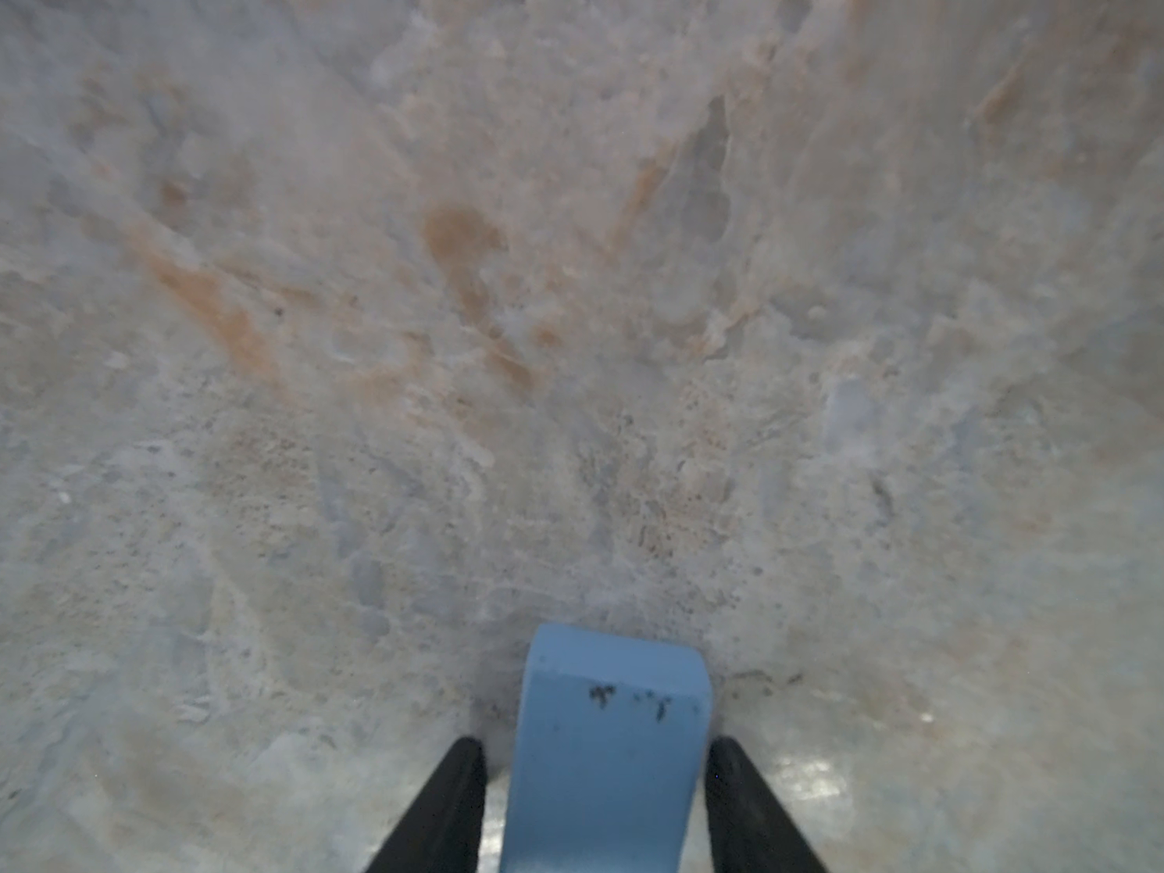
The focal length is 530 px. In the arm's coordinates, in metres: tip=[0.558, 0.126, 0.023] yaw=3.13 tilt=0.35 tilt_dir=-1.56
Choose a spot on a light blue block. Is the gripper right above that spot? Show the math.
Light blue block: pixel (613, 720)
Spot straight below the gripper: (602, 768)
Offset right in the picture ≈ 0.002 m
Offset up in the picture ≈ 0.017 m
Picture right, in the arm's axes = (cos(yaw), sin(yaw)) = (cos(3.13), sin(3.13)) = (-1.000, 0.012)
Picture up, in the arm's axes = (-sin(yaw), cos(yaw)) = (-0.012, -1.000)
Move = offset right × picture right + offset up × picture up = 0.002 × (-1.000, 0.012) + 0.017 × (-0.012, -1.000) = (-0.002, -0.017) m
Goal = tip + move = (0.558, 0.126) + (-0.002, -0.017) = (0.556, 0.109) m
Length of the move = √((-0.002)² + (-0.017)²) = 0.017 m
Lined up (within 0.02 m)? 0.017 < 0.02, so yes
